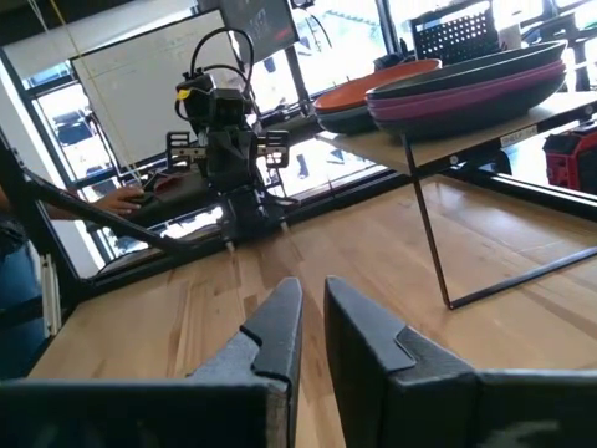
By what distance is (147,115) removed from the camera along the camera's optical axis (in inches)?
105.08

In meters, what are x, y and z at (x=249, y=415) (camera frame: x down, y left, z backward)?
(0.017, 0.004, -0.035)

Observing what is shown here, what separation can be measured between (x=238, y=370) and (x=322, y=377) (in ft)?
1.08

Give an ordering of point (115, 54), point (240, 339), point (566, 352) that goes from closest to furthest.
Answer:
point (240, 339)
point (566, 352)
point (115, 54)

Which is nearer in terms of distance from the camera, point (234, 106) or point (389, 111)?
point (389, 111)

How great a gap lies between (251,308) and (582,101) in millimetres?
413

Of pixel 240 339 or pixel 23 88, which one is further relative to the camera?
pixel 23 88

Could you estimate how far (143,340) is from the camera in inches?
20.83

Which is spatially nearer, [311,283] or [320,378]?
[320,378]

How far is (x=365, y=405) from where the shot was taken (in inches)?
2.83

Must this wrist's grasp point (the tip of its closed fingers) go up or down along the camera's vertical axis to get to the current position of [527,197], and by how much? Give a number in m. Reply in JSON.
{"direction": "up", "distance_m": 0.055}

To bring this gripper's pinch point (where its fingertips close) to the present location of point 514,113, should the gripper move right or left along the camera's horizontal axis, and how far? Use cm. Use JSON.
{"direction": "right", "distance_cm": 19.2}

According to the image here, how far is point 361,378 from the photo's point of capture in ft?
0.24

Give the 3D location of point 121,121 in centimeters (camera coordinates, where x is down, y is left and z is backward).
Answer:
(-69.2, 119.7, -264.6)

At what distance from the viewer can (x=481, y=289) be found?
41.6 centimetres

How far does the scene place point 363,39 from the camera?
2621 millimetres

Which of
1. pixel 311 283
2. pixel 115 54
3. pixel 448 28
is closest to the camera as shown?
pixel 311 283

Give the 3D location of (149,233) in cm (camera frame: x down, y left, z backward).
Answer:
(1.7, 27.7, -73.5)

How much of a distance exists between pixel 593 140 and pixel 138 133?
2.66 metres

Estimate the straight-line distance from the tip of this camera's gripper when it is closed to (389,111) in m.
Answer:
0.35

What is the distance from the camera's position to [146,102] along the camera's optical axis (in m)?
2.65

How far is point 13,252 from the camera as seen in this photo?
0.83m

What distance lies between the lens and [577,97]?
0.39 m

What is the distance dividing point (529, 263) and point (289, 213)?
442 mm

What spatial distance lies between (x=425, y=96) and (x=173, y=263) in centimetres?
55.4

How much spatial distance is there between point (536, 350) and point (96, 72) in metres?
2.91

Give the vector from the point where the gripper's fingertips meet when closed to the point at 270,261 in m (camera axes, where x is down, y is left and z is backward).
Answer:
(0.042, 0.049, -0.536)
